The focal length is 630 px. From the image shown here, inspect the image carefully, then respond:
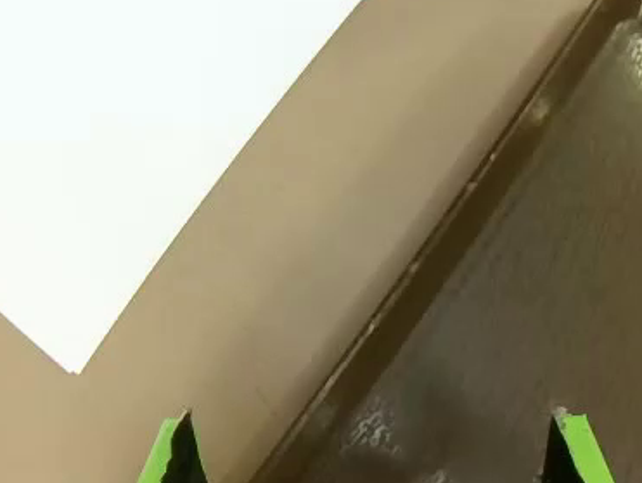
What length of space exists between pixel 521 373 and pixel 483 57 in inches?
5.66

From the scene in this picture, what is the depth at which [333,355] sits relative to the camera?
0.807ft

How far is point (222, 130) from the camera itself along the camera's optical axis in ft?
0.857

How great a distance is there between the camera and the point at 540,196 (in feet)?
0.851

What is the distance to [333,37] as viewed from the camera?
273 mm

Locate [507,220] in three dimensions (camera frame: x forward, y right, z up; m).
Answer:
(0.256, 0.079, 0.009)

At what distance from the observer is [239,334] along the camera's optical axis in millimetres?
246

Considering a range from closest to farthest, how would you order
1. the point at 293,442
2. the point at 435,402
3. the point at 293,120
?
the point at 293,442, the point at 435,402, the point at 293,120

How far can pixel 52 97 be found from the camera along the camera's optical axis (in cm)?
26.0

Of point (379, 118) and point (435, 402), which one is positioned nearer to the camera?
point (435, 402)

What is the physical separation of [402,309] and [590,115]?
13.3 centimetres

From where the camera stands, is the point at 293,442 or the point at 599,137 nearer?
the point at 293,442

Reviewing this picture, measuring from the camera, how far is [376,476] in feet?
0.768

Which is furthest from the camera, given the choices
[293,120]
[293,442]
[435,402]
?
[293,120]

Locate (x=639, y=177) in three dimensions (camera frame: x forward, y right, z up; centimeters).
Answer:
(26.5, 14.8, 3.0)

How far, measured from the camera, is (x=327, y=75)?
0.269 metres

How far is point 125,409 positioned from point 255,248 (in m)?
0.084

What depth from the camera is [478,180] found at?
234 millimetres

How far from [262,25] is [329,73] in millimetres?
39

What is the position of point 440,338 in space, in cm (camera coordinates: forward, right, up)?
(24.5, 4.8, -3.9)

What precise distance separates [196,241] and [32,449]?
0.112 meters

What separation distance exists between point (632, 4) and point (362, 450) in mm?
250
